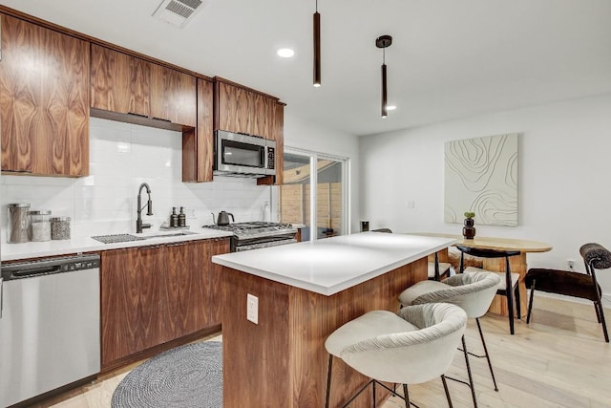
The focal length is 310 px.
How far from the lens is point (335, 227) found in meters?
5.50

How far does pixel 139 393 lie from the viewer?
6.65 ft

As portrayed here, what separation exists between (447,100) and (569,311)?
270cm

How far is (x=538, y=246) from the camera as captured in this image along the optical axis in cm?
315

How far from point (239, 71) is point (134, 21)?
98 cm

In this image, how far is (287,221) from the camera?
455cm

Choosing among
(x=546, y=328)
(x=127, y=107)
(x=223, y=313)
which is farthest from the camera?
(x=546, y=328)

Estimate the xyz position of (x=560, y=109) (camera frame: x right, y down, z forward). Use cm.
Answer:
(309, -114, 378)

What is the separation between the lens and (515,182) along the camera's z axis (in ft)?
13.2

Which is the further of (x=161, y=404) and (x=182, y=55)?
(x=182, y=55)

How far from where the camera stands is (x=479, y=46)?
7.91 feet

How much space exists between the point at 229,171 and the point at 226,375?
2.04 m

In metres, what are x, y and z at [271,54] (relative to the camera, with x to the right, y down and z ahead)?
(-0.28, -1.23, 2.57)

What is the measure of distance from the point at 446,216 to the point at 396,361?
3.98 m

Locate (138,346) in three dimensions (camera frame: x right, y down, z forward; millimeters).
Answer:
(-1241, 1060, 2324)

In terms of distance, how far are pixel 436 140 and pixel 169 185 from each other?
12.5ft

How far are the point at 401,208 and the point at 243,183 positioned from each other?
8.93 feet

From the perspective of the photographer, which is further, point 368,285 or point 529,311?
point 529,311

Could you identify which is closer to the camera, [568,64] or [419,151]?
[568,64]

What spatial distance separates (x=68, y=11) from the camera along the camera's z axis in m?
1.99

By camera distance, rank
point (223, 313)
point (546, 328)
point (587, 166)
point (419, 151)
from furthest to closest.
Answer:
1. point (419, 151)
2. point (587, 166)
3. point (546, 328)
4. point (223, 313)

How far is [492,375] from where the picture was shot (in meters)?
2.05

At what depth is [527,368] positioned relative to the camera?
2307 millimetres
